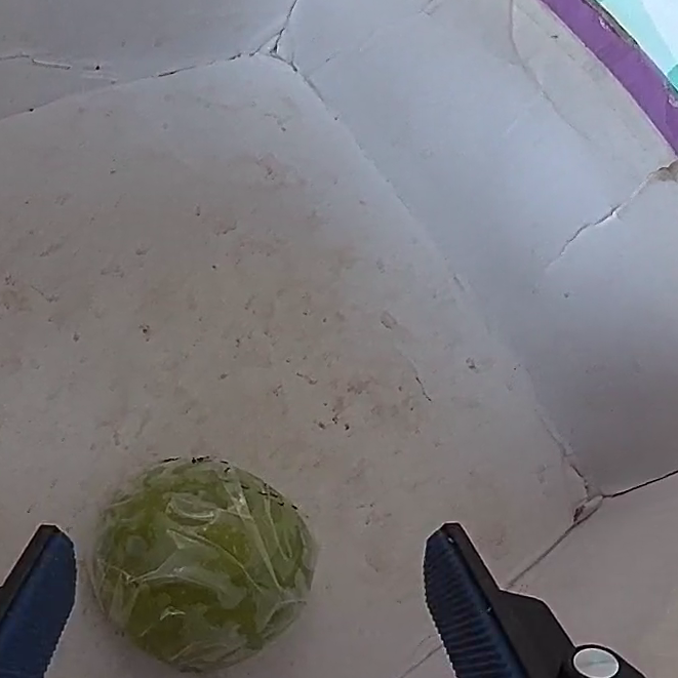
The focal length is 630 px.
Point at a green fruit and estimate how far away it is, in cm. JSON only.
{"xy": [202, 561], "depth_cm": 14.4}
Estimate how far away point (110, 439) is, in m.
0.184
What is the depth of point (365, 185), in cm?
24.6
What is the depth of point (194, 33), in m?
0.230
